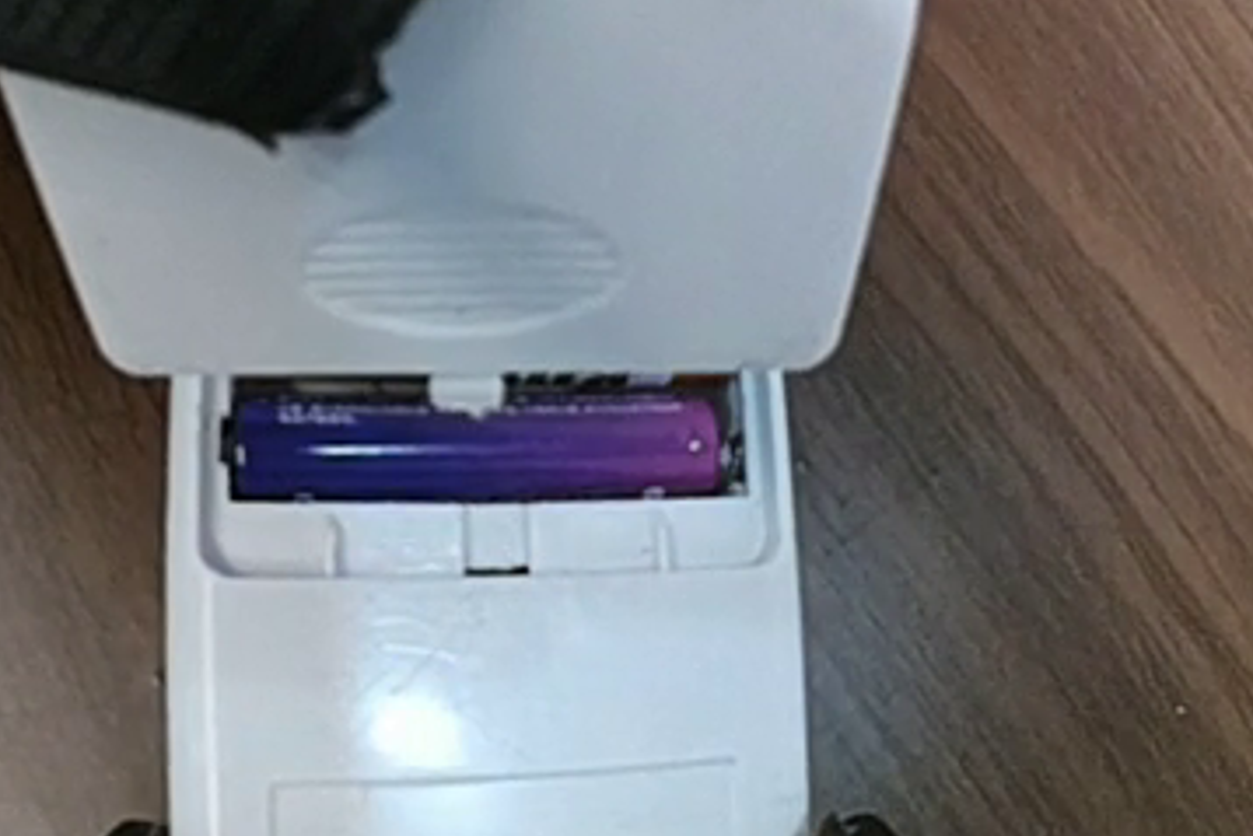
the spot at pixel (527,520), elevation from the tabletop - 0.018m
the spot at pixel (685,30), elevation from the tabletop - 0.064m
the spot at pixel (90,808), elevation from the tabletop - 0.000m
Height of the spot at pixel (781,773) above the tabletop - 0.018m
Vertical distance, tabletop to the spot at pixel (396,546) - 0.019m
